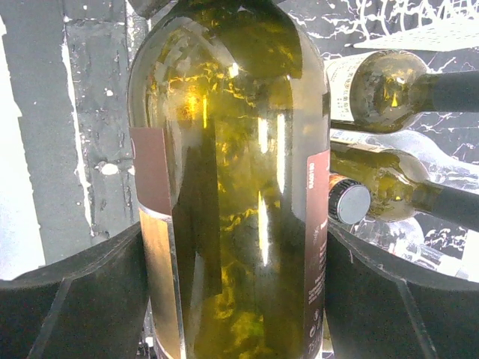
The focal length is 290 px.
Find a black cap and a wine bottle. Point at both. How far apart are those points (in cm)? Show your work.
Black cap: at (349, 198), depth ≈ 17.9 cm
Wine bottle: at (394, 176), depth ≈ 26.9 cm
Gap in the image plane ≈ 7.7 cm
Depth gap = 26.9 − 17.9 = 9.0 cm
Straight-line distance = √(gap in the image plane² + depth gap²) = √(7.7² + 9.0²) = 11.8 cm
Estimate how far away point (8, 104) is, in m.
0.307
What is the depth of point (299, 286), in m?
0.098
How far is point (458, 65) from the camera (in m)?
0.547
